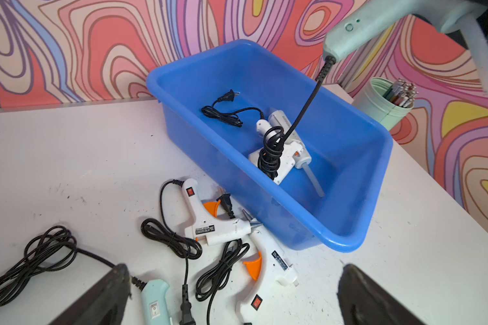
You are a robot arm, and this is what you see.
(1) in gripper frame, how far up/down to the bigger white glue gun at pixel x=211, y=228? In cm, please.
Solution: down 15.9
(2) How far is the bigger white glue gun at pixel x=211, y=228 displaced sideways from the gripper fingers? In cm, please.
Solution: left 3.3
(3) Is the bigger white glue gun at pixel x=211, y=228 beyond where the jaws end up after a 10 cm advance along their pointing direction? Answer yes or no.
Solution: yes
